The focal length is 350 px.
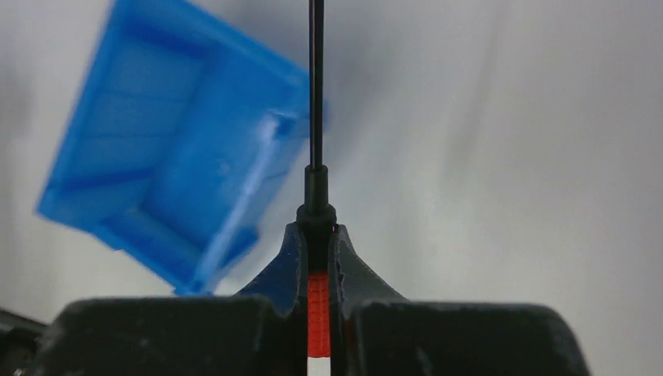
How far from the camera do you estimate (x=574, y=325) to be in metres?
0.32

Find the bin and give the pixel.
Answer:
[168, 150]

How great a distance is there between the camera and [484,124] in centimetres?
30.7

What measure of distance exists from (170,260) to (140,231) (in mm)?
47

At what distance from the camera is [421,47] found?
0.31 metres

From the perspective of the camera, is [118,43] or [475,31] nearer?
[118,43]

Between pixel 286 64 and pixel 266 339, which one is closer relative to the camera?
pixel 266 339

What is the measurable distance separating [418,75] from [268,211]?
7.55 inches

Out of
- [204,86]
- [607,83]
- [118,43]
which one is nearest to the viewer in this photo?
[118,43]

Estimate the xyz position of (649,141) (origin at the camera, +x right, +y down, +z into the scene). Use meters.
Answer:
(0.254, -0.037, 0.286)

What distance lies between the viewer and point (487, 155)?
31.0cm

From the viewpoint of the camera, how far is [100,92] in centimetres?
25.8

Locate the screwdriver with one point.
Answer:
(317, 314)

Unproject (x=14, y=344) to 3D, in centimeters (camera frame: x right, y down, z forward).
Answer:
(-41.0, 20.2, 44.4)

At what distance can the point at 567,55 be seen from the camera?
28.8 centimetres

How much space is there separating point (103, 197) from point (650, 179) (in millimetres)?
473

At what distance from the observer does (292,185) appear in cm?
34.9

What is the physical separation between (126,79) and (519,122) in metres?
0.32

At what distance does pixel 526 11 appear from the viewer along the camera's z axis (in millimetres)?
289
